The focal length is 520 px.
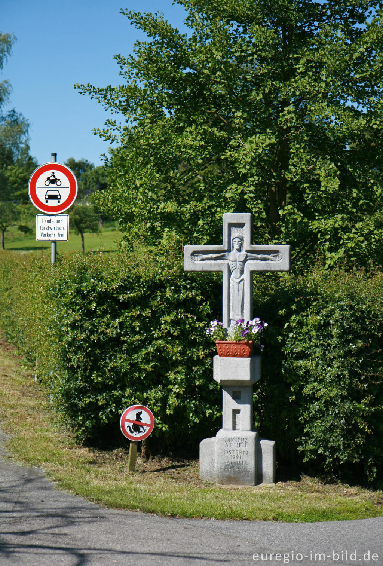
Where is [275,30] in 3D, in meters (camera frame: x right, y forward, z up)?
(1.54, 9.59, 4.66)

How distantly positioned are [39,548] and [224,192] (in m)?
6.67

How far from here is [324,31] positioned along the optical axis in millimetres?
8977

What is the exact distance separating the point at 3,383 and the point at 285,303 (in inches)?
216

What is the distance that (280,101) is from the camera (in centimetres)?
973

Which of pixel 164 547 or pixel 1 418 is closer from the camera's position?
pixel 164 547

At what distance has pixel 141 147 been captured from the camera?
983cm

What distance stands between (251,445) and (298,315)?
154 cm

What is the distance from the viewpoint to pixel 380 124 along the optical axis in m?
8.61

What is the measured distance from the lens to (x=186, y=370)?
616 cm

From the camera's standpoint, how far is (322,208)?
361 inches

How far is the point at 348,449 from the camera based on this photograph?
5.64 m

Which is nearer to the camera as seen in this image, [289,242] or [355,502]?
[355,502]

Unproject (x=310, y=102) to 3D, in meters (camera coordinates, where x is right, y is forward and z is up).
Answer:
(2.00, 8.75, 3.04)

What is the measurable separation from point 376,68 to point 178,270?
17.0 ft

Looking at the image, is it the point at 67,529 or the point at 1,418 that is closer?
the point at 67,529

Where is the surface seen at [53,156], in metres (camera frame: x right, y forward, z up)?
(-2.00, 7.54, 1.83)

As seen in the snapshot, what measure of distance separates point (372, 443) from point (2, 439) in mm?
4333

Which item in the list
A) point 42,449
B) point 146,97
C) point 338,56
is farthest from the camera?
point 146,97

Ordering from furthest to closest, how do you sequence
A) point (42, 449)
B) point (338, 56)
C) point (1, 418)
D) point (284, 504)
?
point (338, 56) → point (1, 418) → point (42, 449) → point (284, 504)

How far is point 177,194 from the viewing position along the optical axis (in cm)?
989

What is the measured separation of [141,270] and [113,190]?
4.80 metres

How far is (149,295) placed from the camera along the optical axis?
6.20 m
